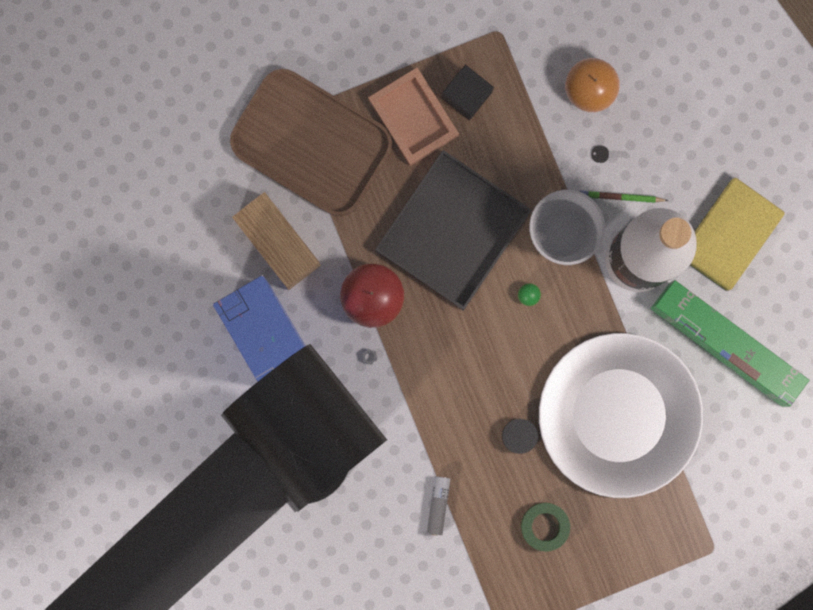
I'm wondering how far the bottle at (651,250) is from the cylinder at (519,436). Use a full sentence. The distance from the cylinder at (519,436) to the bottle at (651,250) is 0.31 m.
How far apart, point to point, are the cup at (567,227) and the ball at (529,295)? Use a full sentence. In the real scene, the cup at (567,227) and the ball at (529,295) are separated by 0.09 m, point to point.
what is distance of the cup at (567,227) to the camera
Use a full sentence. The image puts the cup at (567,227) at a depth of 2.28 m.
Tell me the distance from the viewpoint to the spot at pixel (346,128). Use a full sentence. The range from the camera to the spot at pixel (346,128) is 2.28 m.
